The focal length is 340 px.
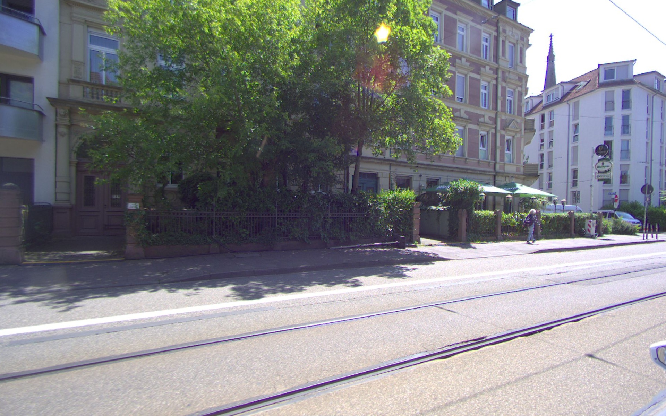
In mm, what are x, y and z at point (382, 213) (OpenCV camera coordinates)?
(1844, 93, 13488)

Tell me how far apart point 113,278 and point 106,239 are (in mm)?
6913

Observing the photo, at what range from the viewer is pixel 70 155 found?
43.1 ft

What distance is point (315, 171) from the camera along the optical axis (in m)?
10.2

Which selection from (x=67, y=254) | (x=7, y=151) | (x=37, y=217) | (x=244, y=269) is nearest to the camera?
(x=244, y=269)

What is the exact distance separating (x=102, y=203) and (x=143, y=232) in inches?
251

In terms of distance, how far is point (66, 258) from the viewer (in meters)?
9.11

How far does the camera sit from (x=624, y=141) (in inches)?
1510

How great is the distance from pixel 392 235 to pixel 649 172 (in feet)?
148

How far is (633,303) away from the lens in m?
5.76

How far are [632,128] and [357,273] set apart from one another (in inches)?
1781

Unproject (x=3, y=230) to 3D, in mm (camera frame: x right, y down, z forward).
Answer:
(-7545, 431, 7767)

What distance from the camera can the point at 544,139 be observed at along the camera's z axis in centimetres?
4721

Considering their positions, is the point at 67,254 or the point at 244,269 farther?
the point at 67,254

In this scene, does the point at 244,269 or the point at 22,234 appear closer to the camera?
the point at 244,269

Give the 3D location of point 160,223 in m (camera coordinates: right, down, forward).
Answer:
(-4.79, 0.34, 9.35)

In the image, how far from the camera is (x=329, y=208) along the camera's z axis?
12.3 meters

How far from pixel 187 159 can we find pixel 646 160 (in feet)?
169

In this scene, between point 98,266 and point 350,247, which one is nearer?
point 98,266

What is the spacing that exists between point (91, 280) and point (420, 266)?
7864 millimetres

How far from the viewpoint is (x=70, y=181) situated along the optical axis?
13.1m

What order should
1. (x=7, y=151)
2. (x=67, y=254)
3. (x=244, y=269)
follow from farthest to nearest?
(x=7, y=151)
(x=67, y=254)
(x=244, y=269)

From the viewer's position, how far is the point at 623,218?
32.4m
